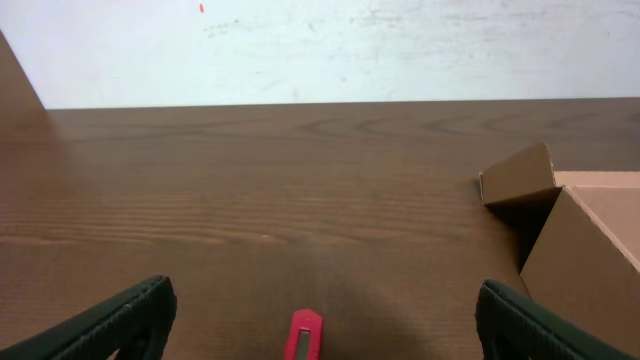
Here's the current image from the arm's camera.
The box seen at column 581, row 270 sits 0.212 metres from the gripper's fingertips.
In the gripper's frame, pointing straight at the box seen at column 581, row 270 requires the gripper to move down.
